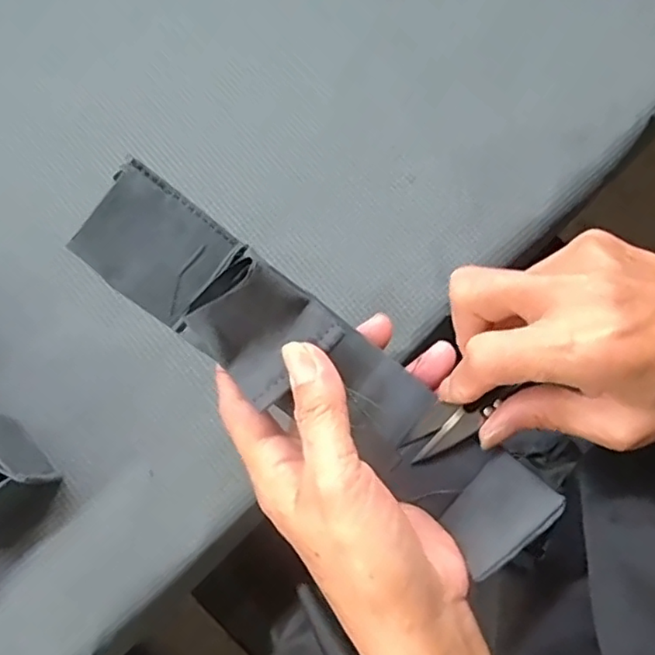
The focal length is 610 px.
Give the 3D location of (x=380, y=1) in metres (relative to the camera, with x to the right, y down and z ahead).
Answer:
(0.036, -0.223, 0.415)

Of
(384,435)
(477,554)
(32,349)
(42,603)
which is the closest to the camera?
(477,554)

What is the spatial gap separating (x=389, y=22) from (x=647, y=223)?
106.7 centimetres

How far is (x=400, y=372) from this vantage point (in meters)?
0.25

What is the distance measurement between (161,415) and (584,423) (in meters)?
0.24

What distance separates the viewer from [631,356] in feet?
0.65

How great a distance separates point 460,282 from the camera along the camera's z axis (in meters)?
0.22

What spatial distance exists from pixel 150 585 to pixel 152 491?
5.0 cm

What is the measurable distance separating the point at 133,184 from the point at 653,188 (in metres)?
1.26

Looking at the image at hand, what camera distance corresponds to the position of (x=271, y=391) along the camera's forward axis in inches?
9.24

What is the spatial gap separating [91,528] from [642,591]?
10.93 inches

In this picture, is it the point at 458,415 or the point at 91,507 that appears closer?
the point at 458,415

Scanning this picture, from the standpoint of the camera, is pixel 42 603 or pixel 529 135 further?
pixel 529 135

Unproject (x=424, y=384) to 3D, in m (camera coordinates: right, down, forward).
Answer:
(0.041, 0.024, 0.254)

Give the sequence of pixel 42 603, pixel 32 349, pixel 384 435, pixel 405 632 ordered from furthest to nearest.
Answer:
pixel 32 349
pixel 42 603
pixel 384 435
pixel 405 632

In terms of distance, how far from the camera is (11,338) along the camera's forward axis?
37.2 cm

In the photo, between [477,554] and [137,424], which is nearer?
[477,554]

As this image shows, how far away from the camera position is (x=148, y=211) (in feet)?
0.77

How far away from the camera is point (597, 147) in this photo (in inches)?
15.21

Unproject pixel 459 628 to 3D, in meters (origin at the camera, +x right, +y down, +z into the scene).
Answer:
(0.046, 0.104, 0.210)

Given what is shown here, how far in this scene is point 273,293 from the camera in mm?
223

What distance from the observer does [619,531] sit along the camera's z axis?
19.6 cm

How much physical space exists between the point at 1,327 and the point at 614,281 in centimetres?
34.1
